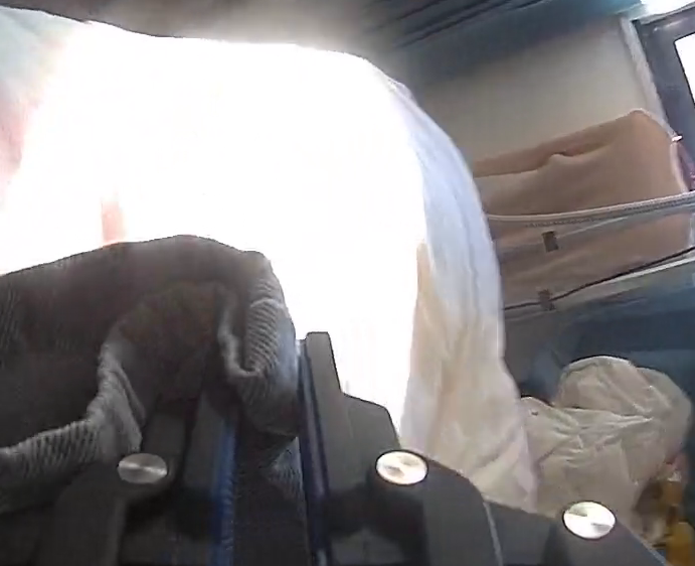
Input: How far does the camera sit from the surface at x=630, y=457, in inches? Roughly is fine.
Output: 41 inches
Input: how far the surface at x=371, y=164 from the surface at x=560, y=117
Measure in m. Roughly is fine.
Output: 1.16 meters
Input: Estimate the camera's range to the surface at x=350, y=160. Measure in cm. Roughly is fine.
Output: 35 centimeters
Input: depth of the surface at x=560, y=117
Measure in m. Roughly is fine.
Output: 1.37 meters
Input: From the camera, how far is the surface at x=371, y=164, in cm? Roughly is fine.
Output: 37 centimeters
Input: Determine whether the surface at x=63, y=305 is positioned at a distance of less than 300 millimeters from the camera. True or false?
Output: true
